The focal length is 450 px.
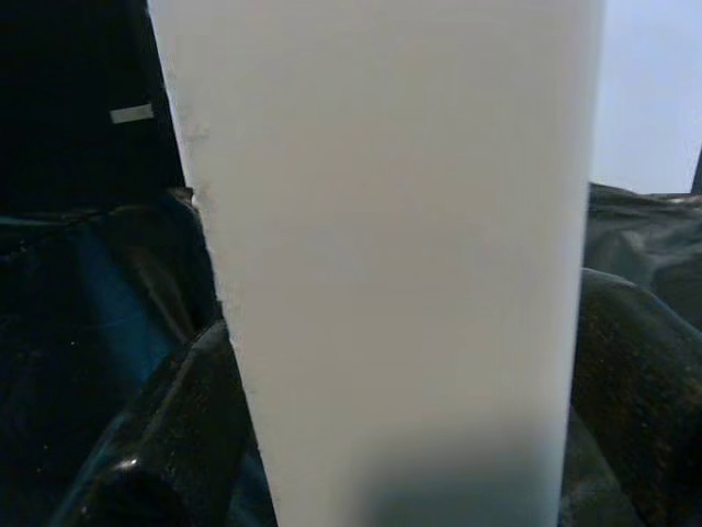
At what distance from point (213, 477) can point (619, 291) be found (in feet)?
0.24

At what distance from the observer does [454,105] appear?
5.5 centimetres

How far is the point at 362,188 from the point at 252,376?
0.102 feet

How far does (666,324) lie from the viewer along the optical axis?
67mm

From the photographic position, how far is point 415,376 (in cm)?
6.3

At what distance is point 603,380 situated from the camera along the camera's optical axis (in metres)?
0.07

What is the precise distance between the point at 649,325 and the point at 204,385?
69 millimetres

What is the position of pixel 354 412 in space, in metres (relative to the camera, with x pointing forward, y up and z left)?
(0.065, -0.023, -0.001)

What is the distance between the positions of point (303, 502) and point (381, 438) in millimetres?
18

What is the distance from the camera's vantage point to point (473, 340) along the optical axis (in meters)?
0.06

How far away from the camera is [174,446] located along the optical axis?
6.1 cm

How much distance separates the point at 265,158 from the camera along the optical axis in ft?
0.19

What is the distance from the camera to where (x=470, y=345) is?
62mm

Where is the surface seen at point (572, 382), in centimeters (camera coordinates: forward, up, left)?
(7.7, -2.2, -3.9)

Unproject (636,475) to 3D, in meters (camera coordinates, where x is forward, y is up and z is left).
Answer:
(0.064, -0.032, -0.042)

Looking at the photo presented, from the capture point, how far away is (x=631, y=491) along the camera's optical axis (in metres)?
0.07

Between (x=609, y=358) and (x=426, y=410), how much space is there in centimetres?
3.0
